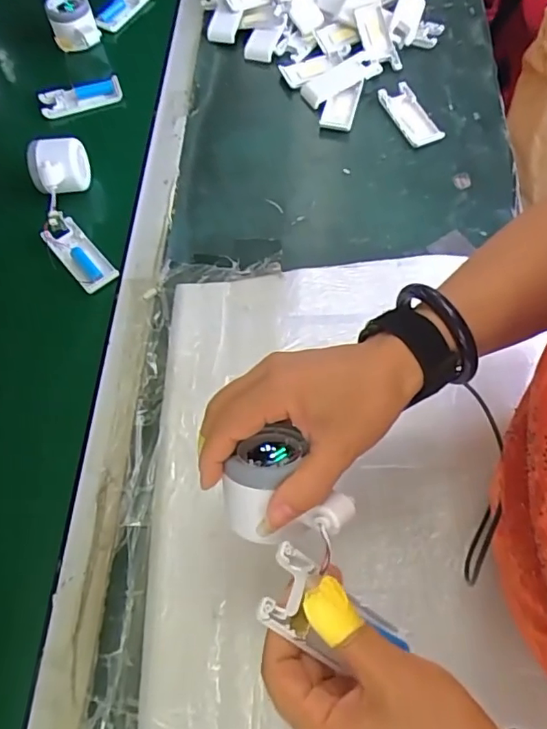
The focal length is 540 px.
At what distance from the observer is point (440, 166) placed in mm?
647

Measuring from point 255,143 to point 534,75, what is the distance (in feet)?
2.443

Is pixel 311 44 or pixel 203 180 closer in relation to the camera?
pixel 203 180

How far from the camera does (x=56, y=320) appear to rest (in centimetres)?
83.4

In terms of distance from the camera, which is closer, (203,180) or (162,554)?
(162,554)

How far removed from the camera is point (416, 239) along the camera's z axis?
23.82 inches

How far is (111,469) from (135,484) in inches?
1.18

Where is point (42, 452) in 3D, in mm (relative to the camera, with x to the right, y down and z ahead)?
(-382, 146, 887)

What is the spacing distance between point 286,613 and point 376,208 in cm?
48.5

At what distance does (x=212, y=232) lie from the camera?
0.614m

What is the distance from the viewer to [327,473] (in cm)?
29.2

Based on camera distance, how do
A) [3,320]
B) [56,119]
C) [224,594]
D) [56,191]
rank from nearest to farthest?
[224,594] < [56,191] < [56,119] < [3,320]

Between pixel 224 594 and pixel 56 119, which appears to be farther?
pixel 56 119

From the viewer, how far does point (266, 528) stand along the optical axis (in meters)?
0.290

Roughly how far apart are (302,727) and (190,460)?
27.1cm

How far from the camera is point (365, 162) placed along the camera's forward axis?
659 mm

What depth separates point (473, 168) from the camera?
2.085 feet

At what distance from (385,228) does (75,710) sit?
1.787 feet

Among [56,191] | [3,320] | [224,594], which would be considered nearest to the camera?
[224,594]

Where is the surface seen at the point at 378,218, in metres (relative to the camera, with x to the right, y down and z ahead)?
(0.122, -0.168, 0.618)

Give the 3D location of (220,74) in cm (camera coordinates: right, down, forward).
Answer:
(-7.3, -39.9, 73.5)

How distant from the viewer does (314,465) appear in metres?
0.291

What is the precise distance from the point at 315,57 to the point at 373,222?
11.22 inches
